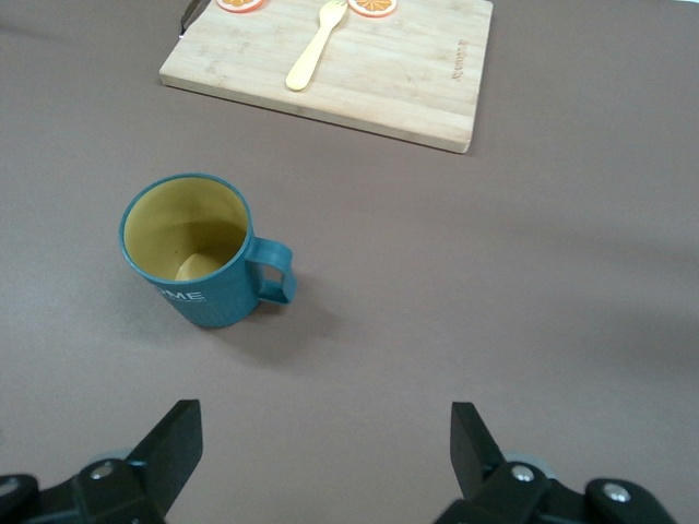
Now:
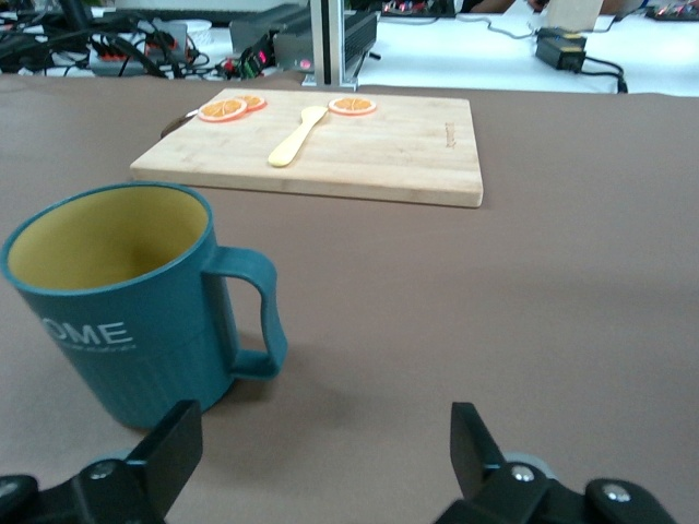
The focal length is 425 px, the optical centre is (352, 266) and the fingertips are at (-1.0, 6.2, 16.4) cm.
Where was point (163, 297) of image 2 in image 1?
[223, 279]
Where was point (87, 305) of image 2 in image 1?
[181, 287]
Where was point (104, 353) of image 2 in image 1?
[187, 302]
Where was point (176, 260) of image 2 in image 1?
[231, 260]
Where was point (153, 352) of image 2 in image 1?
[215, 300]
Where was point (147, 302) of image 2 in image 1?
[215, 282]
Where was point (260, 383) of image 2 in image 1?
[277, 305]
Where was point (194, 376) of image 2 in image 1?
[236, 306]
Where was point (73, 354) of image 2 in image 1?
[169, 299]
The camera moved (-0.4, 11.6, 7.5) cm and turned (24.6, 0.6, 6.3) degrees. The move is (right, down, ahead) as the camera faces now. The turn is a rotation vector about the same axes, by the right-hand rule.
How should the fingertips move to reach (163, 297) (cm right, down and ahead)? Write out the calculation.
Same point in image 1: (223, 279)
Lens distortion: small
Without the rotation = (223, 279) rotated by (-24.6, -0.6, -6.3) degrees = (215, 494)
Disparity in y = 494 - 297 = 197 px
Pixels from centre = 494 - 266 = 228 px
Depth = (focal length * move down - pixels from centre * move ahead) / disparity = (425 * 11.6 - 228 * 7.5) / 197 = (4930 - 1710) / 197 = 3220 / 197 = 16.3 cm
Right of the camera = (x - centre x) * depth / focal length = (163 - 352) * 16.3 / 425 = -7.2 cm
Down from the camera = (y - centre y) * depth / focal length = (297 - 266) * 16.3 / 425 = 1.2 cm
Offset = (right, down, depth) - fingertips = (-7.2, 1.2, 16.3) - (-1.0, 6.2, 16.4) = (-6.2, -5.0, -0.1) cm
Is that point where the fingertips would close? no
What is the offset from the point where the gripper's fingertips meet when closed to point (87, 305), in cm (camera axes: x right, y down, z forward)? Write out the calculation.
Same point in image 1: (181, 287)
Lens distortion: small
Without the rotation = (181, 287) rotated by (-24.6, -0.6, -6.3) degrees = (167, 510)
Disparity in y = 510 - 305 = 205 px
Pixels from centre = 510 - 266 = 244 px
Depth = (focal length * move down - pixels from centre * move ahead) / disparity = (425 * 11.6 - 244 * 7.5) / 205 = (4930 - 1830) / 205 = 3100 / 205 = 15.1 cm
Right of the camera = (x - centre x) * depth / focal length = (87 - 352) * 15.1 / 425 = -9.4 cm
Down from the camera = (y - centre y) * depth / focal length = (305 - 266) * 15.1 / 425 = 1.4 cm
Offset = (right, down, depth) - fingertips = (-9.4, 1.4, 15.1) - (-1.0, 6.2, 16.4) = (-8.4, -4.8, -1.3) cm
Is that point where the fingertips would close? no
